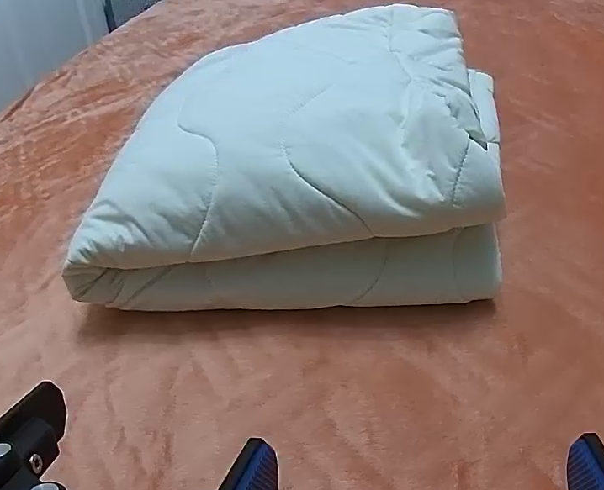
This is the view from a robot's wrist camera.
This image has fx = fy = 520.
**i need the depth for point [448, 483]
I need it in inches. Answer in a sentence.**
Relative to the camera, point [448, 483] sits at a depth of 8.1 inches.

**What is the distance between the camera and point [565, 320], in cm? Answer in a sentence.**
The distance between the lens and point [565, 320] is 26.4 centimeters.

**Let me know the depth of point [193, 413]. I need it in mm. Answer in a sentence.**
Point [193, 413] appears at a camera distance of 258 millimeters.

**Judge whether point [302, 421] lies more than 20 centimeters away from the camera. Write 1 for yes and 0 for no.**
1

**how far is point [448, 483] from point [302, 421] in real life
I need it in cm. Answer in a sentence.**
Taking depth into account, point [302, 421] and point [448, 483] are 7.7 centimeters apart.

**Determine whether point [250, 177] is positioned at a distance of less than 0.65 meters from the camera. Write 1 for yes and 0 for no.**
1

